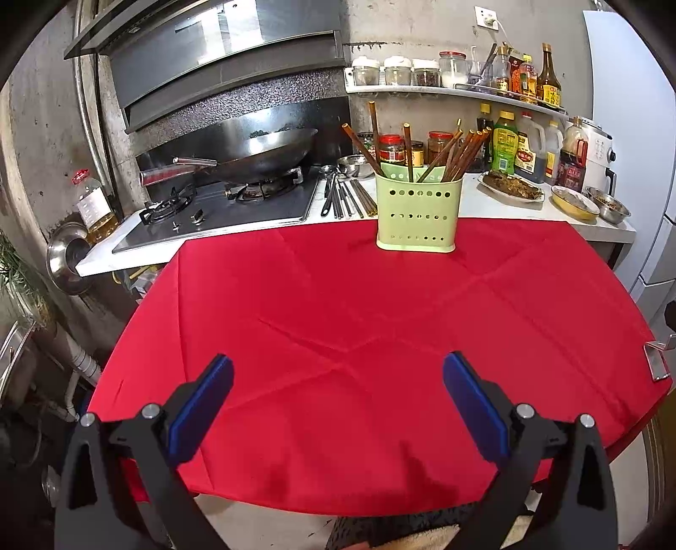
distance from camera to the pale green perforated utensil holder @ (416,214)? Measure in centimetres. approx. 39.4 centimetres
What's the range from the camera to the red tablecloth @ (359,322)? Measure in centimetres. approx. 33.7 centimetres
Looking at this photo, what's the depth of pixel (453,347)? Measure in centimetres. approx. 28.9 centimetres
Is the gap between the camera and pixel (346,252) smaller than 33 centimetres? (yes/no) no
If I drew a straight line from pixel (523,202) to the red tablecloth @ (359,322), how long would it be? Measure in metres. approx. 0.609 metres
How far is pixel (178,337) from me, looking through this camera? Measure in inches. approx. 13.5 inches
